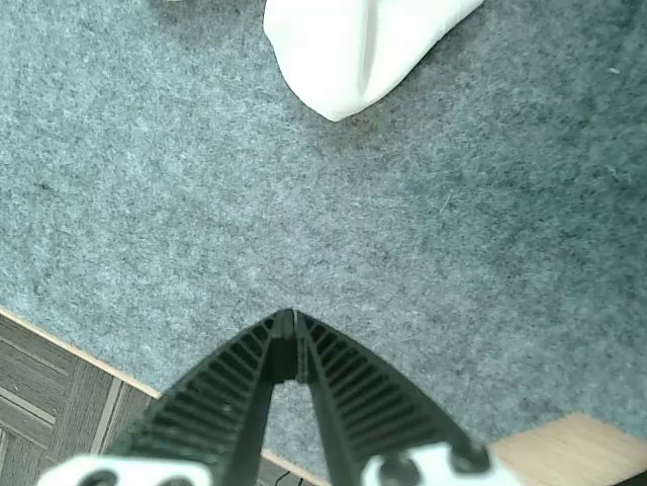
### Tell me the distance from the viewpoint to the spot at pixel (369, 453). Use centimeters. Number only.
7.9

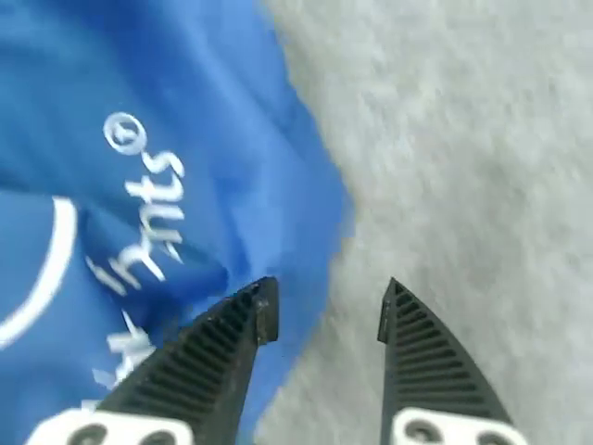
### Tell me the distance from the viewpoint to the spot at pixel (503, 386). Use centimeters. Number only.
18.0

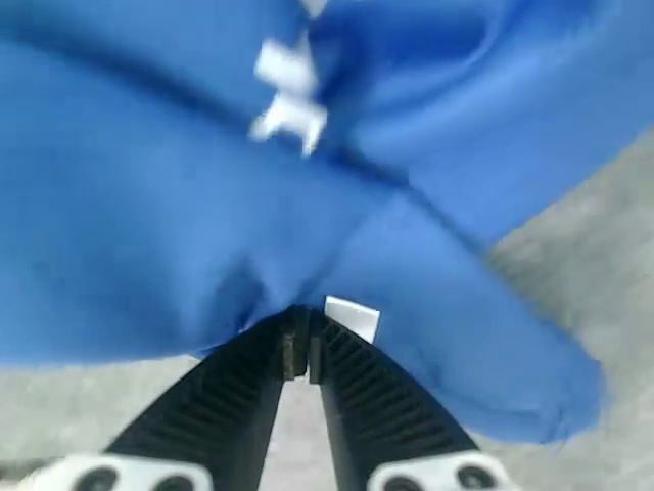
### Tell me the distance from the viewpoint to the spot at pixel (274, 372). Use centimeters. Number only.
11.0

